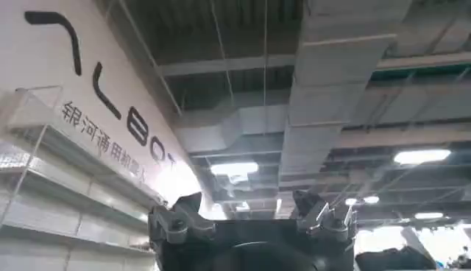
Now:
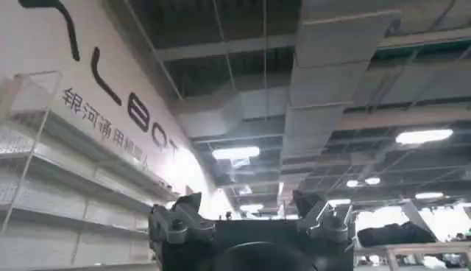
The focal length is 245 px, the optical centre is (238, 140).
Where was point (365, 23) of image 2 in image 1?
[362, 46]
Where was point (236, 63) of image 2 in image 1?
[236, 80]
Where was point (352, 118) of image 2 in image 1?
[350, 137]
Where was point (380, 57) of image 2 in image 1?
[377, 78]
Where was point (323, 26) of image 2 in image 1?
[322, 47]
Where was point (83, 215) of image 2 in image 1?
[75, 232]
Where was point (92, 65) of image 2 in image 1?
[93, 79]
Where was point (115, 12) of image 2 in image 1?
[119, 29]
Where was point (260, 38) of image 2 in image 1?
[260, 57]
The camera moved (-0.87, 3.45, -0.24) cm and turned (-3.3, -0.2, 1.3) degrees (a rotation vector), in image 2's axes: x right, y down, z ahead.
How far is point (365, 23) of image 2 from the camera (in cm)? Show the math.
In image 1: (362, 46)
Lens distortion: small
With the camera's turn undone = (362, 46) rotated by (3.3, 0.2, -1.3) degrees = (364, 26)
Shift in y = 26 - 23 = 3 px, too small to triangulate
Depth ≈ 297.3 cm
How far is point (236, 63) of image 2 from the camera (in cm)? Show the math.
In image 1: (236, 80)
Lens distortion: small
With the camera's turn undone = (236, 80) rotated by (3.3, 0.2, -1.3) degrees = (235, 65)
Shift in y = 65 - 63 = 2 px, too small to triangulate
Depth ≈ 496.2 cm
